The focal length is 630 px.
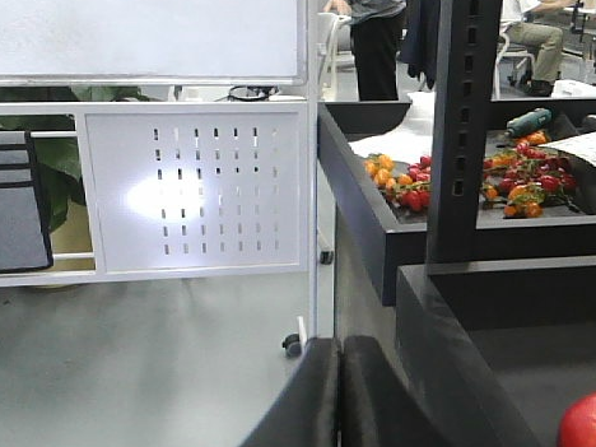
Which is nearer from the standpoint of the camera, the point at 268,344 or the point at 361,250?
the point at 361,250

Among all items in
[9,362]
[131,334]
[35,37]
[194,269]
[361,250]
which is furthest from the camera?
[131,334]

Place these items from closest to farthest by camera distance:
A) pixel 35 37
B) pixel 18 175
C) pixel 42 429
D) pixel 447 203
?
1. pixel 447 203
2. pixel 35 37
3. pixel 18 175
4. pixel 42 429

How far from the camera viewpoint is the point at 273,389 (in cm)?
167.0

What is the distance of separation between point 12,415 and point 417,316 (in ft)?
4.40

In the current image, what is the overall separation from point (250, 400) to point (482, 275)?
3.636 ft

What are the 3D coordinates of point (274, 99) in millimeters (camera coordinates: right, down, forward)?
(-49, -259, 1327)

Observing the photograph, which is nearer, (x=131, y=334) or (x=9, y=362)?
(x=9, y=362)

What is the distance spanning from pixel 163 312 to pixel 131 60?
1028 mm

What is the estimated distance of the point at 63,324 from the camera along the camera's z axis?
201.0cm

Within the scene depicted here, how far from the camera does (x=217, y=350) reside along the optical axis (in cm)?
185.2

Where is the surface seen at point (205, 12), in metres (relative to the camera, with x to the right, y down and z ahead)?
(-0.174, -0.401, 1.214)

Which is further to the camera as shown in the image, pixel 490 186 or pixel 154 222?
pixel 154 222

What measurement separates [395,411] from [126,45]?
1241 millimetres

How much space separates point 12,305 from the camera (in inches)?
83.74

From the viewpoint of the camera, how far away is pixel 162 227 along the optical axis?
1371 millimetres

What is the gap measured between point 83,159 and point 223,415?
0.71 meters

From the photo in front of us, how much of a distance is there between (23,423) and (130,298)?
641 millimetres

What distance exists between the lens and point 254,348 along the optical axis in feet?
6.09

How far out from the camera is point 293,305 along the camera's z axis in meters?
2.10

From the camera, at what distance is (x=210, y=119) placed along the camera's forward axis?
1.29 metres

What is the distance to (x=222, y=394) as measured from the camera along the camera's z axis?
1658 mm

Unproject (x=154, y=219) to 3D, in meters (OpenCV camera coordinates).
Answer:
(-0.303, -0.008, 1.364)
